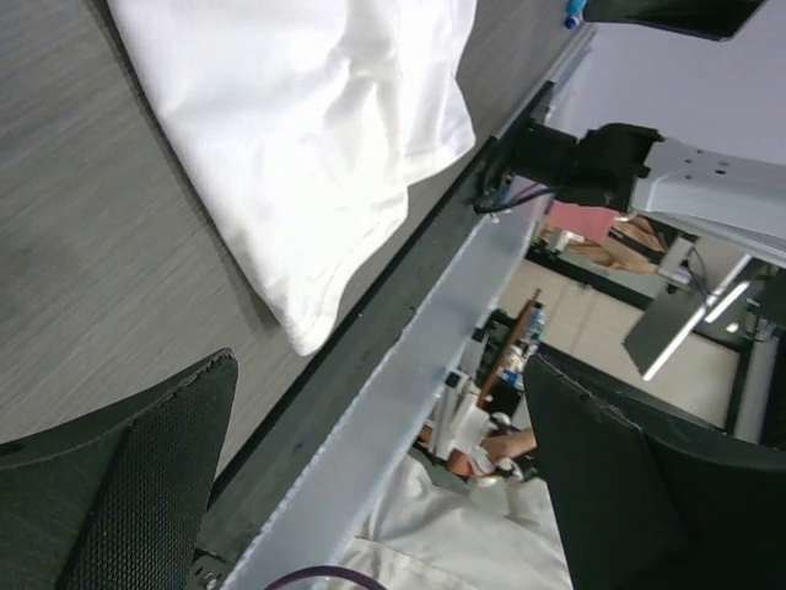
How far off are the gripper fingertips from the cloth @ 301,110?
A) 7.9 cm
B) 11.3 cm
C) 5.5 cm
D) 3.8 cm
B
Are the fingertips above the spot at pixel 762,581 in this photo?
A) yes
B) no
A
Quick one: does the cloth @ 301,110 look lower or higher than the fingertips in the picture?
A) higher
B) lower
A
